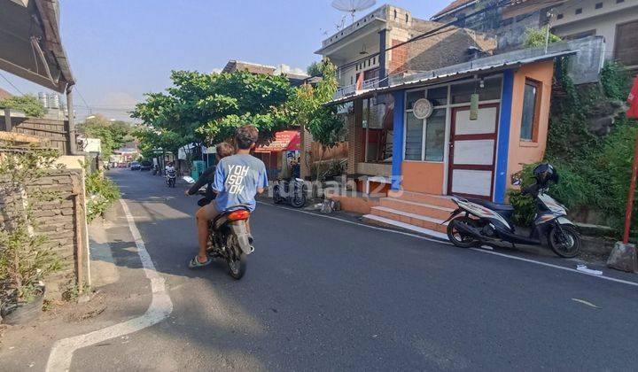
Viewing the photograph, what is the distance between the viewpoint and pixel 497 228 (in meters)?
5.90

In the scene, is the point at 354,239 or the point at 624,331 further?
the point at 354,239

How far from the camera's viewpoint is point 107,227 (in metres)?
8.30

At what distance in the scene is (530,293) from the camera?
4.04 meters

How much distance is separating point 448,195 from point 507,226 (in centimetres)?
272

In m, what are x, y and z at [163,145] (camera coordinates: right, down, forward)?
(-9.03, -2.34, 19.91)

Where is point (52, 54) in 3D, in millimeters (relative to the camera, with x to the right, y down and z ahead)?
(-4082, -2017, 5258)

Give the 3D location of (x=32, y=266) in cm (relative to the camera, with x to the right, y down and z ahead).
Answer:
(-266, 74, 318)

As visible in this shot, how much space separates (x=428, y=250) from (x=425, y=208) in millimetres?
2235

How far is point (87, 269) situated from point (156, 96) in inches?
625

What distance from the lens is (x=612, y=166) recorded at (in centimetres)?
596

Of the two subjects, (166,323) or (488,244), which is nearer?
(166,323)

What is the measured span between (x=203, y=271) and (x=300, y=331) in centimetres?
219

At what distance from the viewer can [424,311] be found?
3.51m

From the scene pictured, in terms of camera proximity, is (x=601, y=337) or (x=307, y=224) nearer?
(x=601, y=337)

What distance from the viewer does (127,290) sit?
4.08 m

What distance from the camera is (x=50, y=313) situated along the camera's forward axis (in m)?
3.34

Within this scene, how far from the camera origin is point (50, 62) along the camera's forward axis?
5793mm

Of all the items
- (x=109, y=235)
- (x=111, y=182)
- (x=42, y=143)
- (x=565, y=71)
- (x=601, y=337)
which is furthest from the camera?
(x=111, y=182)

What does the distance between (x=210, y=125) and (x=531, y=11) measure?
49.2 feet

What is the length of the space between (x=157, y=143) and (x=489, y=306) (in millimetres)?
20220

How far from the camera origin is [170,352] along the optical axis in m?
2.78

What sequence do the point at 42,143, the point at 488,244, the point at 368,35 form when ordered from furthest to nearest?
the point at 368,35
the point at 488,244
the point at 42,143
